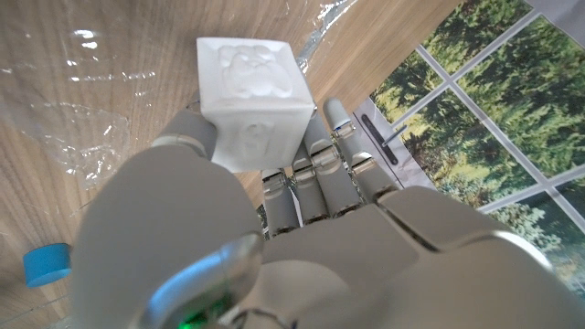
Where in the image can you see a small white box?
(253, 95)

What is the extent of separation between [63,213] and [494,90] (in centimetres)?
61.4

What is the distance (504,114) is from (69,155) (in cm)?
55.1

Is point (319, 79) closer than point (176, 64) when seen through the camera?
No

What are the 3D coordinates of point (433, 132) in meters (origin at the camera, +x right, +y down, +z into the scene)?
(0.273, -0.063, 0.380)

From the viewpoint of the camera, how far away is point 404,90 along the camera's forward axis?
1.328 ft

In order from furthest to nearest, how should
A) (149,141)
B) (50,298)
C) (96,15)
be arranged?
(50,298) → (149,141) → (96,15)

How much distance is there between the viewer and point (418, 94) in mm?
390

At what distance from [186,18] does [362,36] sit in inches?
8.63

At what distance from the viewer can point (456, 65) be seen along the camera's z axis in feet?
1.15

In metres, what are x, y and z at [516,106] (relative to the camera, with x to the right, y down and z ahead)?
(0.347, -0.088, 0.308)

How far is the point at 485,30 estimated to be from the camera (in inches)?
12.65

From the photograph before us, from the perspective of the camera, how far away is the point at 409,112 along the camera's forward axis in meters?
0.40

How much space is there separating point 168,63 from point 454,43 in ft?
1.44

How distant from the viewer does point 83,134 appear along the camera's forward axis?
17.1cm

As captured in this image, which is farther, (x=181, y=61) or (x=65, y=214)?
(x=65, y=214)

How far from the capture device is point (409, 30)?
12.64 inches

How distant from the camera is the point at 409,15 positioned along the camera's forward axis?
288 millimetres
